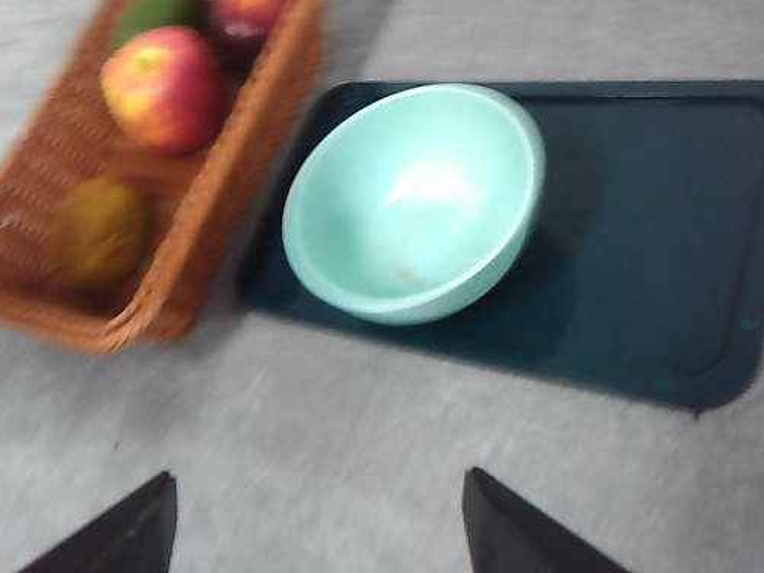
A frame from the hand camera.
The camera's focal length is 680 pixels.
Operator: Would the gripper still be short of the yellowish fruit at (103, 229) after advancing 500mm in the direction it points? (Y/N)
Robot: N.
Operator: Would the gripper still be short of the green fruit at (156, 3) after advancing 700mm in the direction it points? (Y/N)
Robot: N.
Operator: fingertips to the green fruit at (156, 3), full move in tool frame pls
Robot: 107mm to the left; 109mm up; 404mm forward.
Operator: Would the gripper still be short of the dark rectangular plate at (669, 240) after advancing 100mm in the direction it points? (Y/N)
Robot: Y.
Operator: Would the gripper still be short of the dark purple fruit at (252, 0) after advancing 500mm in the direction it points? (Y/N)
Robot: N.
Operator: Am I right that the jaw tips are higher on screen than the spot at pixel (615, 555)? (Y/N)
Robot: Y.
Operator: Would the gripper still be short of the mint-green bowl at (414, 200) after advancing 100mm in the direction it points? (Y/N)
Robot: Y.
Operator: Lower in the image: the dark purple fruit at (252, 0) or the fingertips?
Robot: The fingertips.
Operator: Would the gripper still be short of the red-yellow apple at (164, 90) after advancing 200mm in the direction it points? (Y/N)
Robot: Y.
